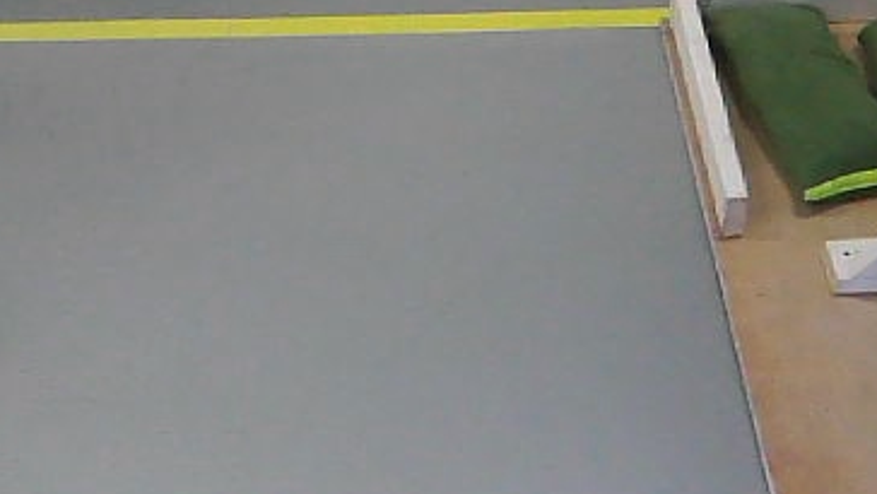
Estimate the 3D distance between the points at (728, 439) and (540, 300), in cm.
34.9
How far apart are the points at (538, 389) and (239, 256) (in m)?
0.507
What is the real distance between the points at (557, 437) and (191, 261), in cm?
62.0
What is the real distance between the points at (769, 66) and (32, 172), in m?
1.181
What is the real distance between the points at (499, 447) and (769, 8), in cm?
96.2
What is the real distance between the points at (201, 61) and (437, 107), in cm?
43.6
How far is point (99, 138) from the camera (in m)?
1.995
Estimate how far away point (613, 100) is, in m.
1.969
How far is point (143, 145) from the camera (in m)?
1.961
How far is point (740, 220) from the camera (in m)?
1.754
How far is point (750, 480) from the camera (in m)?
1.503
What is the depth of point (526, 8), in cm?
216.1
